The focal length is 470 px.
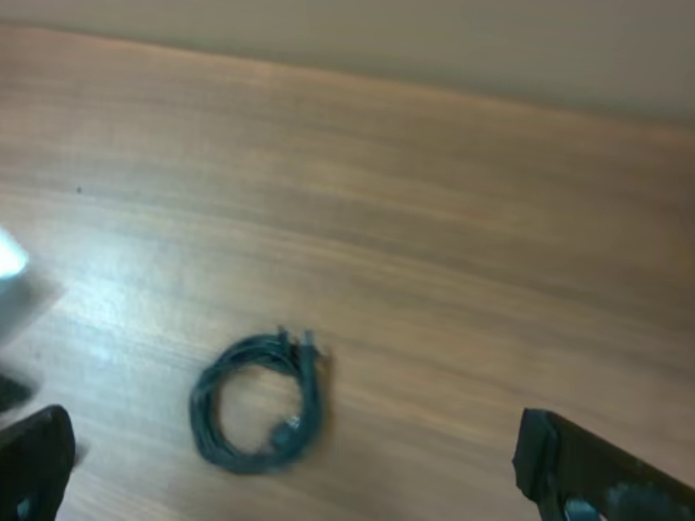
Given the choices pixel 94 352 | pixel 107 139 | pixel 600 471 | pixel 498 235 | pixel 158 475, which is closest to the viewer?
pixel 600 471

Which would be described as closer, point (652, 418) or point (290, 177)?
point (652, 418)

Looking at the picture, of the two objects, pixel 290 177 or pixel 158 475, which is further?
pixel 290 177

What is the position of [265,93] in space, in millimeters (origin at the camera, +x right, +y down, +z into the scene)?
(-102, -207, 573)

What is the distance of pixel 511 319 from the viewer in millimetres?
451

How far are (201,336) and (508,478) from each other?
0.293 m

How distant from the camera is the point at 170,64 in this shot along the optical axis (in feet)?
1.963

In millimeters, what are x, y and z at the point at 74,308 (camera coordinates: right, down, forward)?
(-277, 49, 452)

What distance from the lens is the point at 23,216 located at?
0.499 m

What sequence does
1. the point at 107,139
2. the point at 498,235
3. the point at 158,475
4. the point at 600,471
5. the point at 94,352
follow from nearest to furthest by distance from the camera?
the point at 600,471, the point at 158,475, the point at 94,352, the point at 498,235, the point at 107,139

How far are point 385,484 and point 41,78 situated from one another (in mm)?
649

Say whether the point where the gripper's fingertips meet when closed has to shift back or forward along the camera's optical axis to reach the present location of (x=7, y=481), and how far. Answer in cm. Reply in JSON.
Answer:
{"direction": "back", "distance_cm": 2.5}

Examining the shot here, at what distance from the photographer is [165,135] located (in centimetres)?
54.7

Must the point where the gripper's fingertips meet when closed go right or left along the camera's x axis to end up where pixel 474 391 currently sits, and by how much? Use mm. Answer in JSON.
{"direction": "right", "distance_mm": 119}

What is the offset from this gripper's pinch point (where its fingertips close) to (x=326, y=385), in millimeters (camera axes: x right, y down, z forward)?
(-10, 78, 328)

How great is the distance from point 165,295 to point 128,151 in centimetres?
20.1

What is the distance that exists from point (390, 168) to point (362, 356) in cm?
21.2

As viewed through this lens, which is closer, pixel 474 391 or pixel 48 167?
pixel 474 391

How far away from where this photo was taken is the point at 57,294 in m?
0.459

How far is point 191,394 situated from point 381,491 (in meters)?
0.182

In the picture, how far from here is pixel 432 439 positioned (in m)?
0.405

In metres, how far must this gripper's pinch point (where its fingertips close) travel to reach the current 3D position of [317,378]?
0.337

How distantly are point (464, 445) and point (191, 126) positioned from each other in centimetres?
45.1

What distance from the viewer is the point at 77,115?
0.563 metres

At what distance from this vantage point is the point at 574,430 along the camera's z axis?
3.36 inches

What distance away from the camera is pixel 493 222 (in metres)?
0.494

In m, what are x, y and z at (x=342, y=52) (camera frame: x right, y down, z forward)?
(-0.007, -0.253, 0.572)
